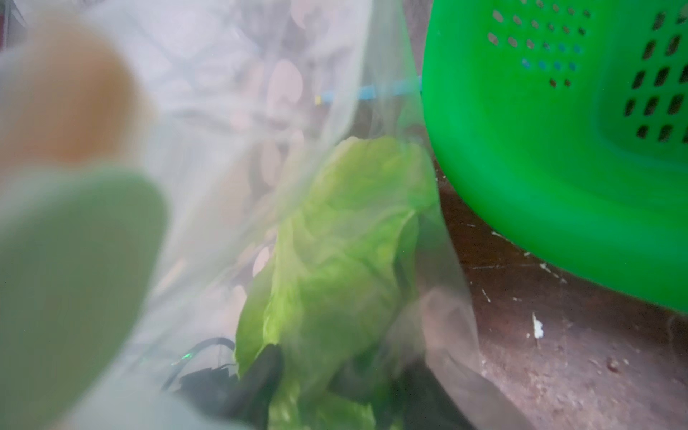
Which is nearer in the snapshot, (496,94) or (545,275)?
(496,94)

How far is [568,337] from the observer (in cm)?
13.1

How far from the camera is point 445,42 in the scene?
0.290 ft

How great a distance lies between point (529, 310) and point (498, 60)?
0.131 meters

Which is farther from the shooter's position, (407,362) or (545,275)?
(545,275)

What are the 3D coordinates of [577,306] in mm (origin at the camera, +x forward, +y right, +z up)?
(128, 129, -45)

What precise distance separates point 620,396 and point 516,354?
41mm

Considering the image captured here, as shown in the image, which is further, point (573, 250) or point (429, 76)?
point (429, 76)

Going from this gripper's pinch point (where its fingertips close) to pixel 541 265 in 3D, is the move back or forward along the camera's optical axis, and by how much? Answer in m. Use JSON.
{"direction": "forward", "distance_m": 0.045}

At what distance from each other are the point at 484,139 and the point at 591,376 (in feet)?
0.446

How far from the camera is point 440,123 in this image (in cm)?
8.9

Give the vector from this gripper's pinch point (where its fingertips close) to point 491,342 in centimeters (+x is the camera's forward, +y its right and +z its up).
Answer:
(6.3, 10.1, -2.6)

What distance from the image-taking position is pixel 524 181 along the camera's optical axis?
2.80 inches

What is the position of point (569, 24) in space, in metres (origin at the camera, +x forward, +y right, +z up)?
(0.109, 0.105, 0.081)

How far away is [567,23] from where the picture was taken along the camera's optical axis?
0.108m

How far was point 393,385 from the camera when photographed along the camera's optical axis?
0.243 feet

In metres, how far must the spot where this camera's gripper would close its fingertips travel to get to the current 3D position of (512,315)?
0.122

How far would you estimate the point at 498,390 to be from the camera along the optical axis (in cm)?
15.4

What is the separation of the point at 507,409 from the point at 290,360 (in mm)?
157

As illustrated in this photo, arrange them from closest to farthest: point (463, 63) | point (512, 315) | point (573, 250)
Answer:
point (573, 250) → point (463, 63) → point (512, 315)

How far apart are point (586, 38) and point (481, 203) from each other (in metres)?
0.110

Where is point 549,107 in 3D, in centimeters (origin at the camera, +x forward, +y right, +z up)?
(11.2, 9.9, 4.7)

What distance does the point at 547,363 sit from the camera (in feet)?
0.448

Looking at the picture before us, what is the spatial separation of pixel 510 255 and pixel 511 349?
0.178 feet

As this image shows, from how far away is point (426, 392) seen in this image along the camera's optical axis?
0.068 metres

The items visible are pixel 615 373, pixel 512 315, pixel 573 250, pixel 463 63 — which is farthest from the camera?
pixel 512 315

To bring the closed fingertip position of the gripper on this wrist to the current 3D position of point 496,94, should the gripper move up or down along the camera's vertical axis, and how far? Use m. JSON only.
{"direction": "up", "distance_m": 0.093}
